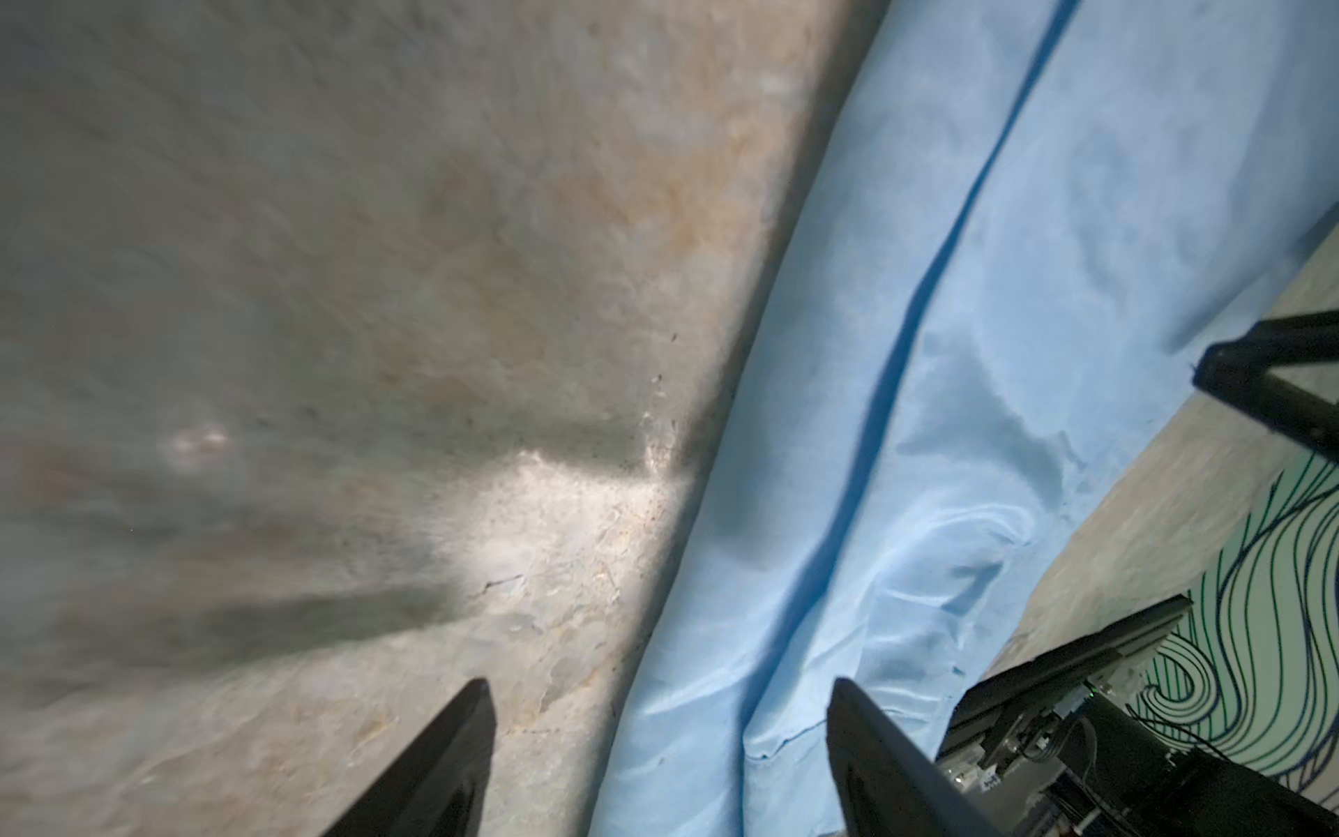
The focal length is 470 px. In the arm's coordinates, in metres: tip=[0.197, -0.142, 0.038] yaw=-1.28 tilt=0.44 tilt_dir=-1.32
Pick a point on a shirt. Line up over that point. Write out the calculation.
Shirt: pixel (906, 434)
Spot straight below the gripper: (599, 580)
Gap right in the picture ~ 0.080 m
Gap up in the picture ~ 0.030 m
Picture right, in the arm's axes = (cos(yaw), sin(yaw)) = (cos(-1.28), sin(-1.28)) = (0.287, -0.958)
Picture up, in the arm's axes = (-sin(yaw), cos(yaw)) = (0.958, 0.287)
Move = gap right * picture right + gap up * picture up = 0.080 * (0.287, -0.958) + 0.030 * (0.958, 0.287) = (0.052, -0.068) m
Goal = tip + move = (0.197, -0.142) + (0.052, -0.068) = (0.249, -0.210) m
Length of the move = sqrt(0.052**2 + (-0.068)**2) = 0.086 m
Lined up to begin with (within 0.02 m)? 0.086 >= 0.02, so no
